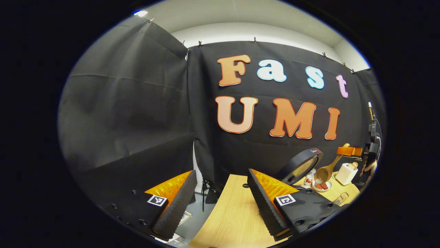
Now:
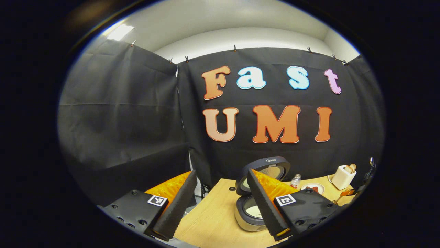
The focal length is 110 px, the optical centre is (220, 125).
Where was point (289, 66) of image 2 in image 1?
[307, 66]
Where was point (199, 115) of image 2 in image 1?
[208, 103]
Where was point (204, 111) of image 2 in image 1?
[217, 98]
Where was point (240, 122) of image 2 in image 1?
[258, 113]
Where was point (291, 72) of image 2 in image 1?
[309, 71]
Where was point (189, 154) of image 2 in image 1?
[193, 146]
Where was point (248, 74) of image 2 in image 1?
[269, 67]
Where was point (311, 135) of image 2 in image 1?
[322, 132]
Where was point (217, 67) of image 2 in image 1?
[235, 55]
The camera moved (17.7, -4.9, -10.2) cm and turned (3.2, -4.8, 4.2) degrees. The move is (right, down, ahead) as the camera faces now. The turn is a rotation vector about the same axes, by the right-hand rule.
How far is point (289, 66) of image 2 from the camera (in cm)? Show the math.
Match in image 1: (307, 66)
Lens distortion: too large to triangulate
Depth by eye ≈ 63.7 cm
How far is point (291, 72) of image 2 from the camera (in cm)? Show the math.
Match in image 1: (309, 71)
Lens distortion: too large to triangulate
Depth by eye ≈ 63.9 cm
